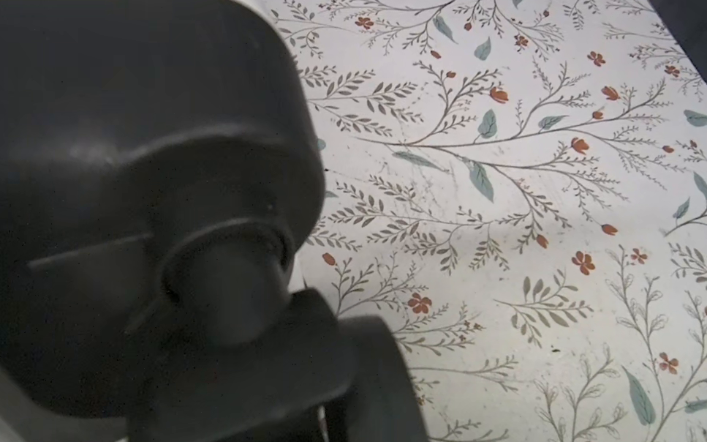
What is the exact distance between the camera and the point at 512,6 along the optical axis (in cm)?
50.6

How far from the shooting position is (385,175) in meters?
0.37

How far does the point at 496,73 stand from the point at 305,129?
1.317ft

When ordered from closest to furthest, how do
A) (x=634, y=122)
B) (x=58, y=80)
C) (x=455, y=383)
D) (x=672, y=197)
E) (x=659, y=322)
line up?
(x=58, y=80) → (x=455, y=383) → (x=659, y=322) → (x=672, y=197) → (x=634, y=122)

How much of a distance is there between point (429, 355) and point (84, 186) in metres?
0.26

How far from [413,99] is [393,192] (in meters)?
0.09

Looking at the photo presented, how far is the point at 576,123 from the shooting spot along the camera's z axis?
43.6 centimetres

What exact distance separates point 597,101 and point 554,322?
0.702 ft

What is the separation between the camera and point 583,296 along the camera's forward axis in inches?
13.56

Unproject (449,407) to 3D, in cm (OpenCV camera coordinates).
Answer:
(5.6, 10.3, 28.2)

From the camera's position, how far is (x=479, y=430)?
0.915 feet

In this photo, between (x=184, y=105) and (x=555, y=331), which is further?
(x=555, y=331)

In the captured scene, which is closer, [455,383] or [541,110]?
[455,383]

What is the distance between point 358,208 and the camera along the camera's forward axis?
34.6cm

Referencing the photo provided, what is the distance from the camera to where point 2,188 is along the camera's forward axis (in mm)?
64

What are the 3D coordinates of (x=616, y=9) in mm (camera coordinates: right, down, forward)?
(253, -186, 535)

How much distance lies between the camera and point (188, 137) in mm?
69

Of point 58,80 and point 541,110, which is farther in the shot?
point 541,110

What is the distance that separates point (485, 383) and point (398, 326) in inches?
2.40

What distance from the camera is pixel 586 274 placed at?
1.166ft

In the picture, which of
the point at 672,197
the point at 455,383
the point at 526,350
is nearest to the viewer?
the point at 455,383

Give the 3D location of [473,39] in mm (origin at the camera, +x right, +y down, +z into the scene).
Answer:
(103, -144, 467)

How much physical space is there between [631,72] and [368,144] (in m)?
0.27
